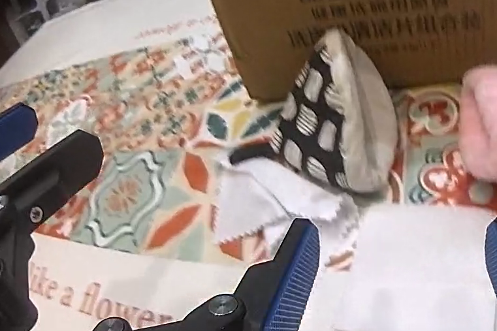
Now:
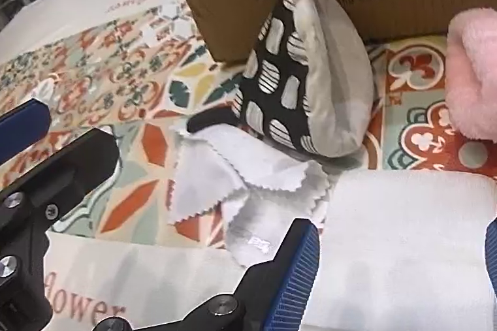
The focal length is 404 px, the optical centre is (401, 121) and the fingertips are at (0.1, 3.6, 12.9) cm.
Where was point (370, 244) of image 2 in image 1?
[392, 265]
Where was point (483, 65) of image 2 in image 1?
[491, 121]
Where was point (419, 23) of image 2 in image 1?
[437, 72]
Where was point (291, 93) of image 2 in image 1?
[328, 135]
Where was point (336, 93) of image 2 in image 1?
[366, 137]
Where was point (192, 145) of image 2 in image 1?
[234, 176]
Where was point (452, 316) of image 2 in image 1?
out of view
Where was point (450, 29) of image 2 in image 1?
[464, 83]
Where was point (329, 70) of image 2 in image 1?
[361, 118]
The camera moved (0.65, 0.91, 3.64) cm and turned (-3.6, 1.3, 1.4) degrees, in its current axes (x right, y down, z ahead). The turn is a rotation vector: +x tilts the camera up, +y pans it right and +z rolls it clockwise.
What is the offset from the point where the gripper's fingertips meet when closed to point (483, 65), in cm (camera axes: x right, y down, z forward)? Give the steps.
Same point in image 1: (491, 121)
Lens distortion: small
Corrected for the turn = (491, 121) rotated by (3.6, -1.3, -1.4) degrees = (481, 94)
Shift in y = 94 - 65 = 29 px
Pixels from centre = 94 - 121 = -27 px
Depth = (focal length × move down - pixels from centre × move ahead) / shift = (404 × 0.91 - (-27) × 3.64) / 29 = (367.64 - (-98.28)) / 29 = 465.92 / 29 = 16.1 cm
Right of the camera = (x - centre x) × depth / focal length = (483 - 401) × 16.1 / 404 = 3.3 cm
Down from the camera = (y - centre y) × depth / focal length = (65 - 121) × 16.1 / 404 = -2.2 cm
Offset = (right, down, depth) - fingertips = (3.3, -2.2, 16.1) - (0.1, 3.6, 12.9) = (3.2, -5.8, 3.2) cm
Between the fingers? no
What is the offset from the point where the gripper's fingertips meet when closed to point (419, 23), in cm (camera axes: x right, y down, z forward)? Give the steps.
Same point in image 1: (437, 72)
Lens distortion: too large to triangulate
Depth by eye ≈ 25.7 cm
Right of the camera ≈ 1.2 cm
Down from the camera ≈ -6.4 cm
Offset = (right, down, depth) - fingertips = (1.2, -6.4, 25.7) - (0.1, 3.6, 12.9) = (1.1, -10.0, 12.8) cm
Between the fingers? no
